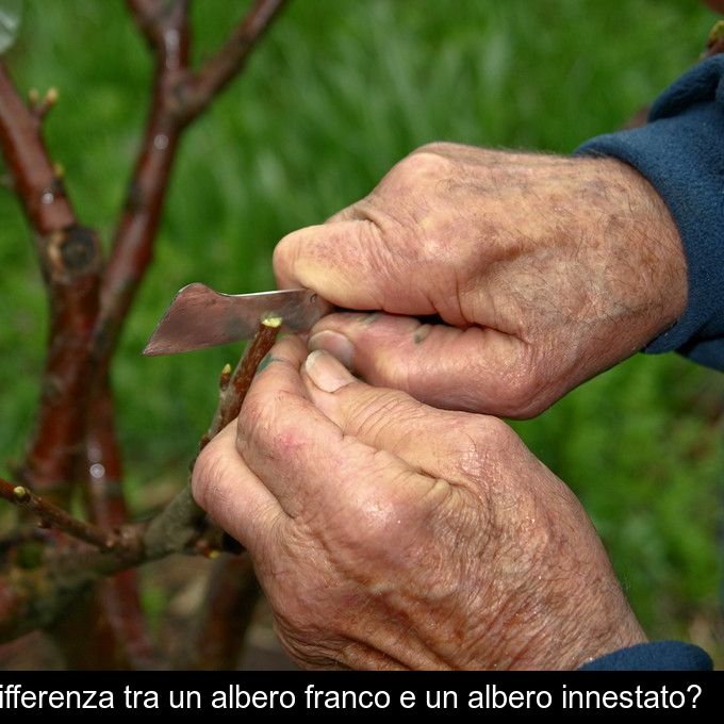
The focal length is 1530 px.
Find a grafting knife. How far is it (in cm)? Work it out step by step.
Location: (229, 316)
Endpoints: (152, 333), (327, 301)
Size in pixels = √((327 - 152)² + (333 - 301)²) = 178 px
True size ≈ 4.9 cm
Distance = focal length · true size / size in pixels = 1530 · 4.9 / 178 = 42.1 cm
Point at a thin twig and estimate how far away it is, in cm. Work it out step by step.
Location: (183, 505)
Endpoints: (173, 552), (268, 317)
Size in pixels = √((268 - 173)² + (552 - 317)²) = 253 px
True size ≈ 7.1 cm
Distance = focal length · true size / size in pixels = 1530 · 7.1 / 253 = 42.9 cm
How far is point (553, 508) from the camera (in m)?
0.403
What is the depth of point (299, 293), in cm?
43.4
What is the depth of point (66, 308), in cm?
48.8
